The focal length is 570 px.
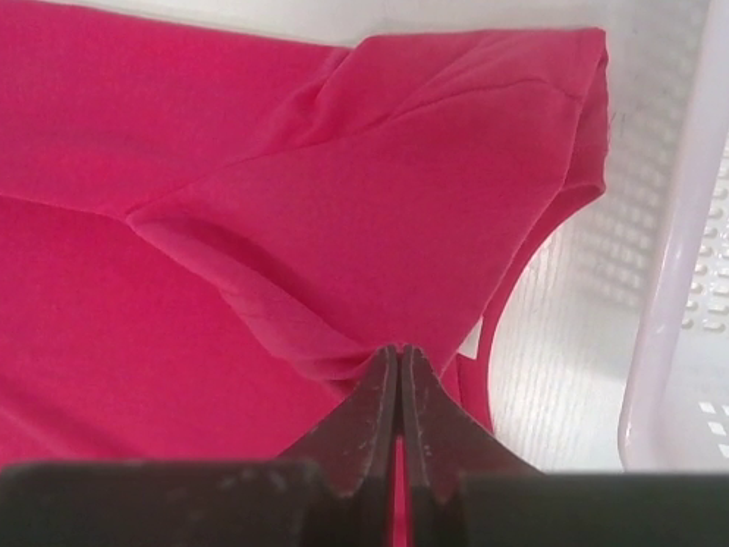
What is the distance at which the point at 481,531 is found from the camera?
3.0cm

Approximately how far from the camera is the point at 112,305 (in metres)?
0.349

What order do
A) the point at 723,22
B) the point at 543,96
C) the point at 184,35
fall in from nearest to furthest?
the point at 723,22, the point at 543,96, the point at 184,35

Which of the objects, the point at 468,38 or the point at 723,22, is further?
the point at 468,38

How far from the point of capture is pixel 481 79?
0.273m

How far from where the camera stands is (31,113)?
33.3cm

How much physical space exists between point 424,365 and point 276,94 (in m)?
0.216

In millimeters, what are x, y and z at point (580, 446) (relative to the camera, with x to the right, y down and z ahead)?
(123, 99, 314)

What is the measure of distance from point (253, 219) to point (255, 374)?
95 millimetres

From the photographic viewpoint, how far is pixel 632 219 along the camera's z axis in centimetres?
28.4

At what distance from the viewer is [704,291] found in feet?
0.928

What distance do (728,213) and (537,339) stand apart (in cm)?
11.4

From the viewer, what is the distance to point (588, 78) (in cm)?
26.3

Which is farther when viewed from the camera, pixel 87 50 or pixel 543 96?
pixel 87 50

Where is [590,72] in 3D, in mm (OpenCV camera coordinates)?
(105, -93, 262)

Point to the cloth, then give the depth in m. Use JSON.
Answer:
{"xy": [299, 207], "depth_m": 0.300}

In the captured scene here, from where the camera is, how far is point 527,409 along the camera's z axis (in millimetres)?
316

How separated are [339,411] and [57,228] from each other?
0.306 m
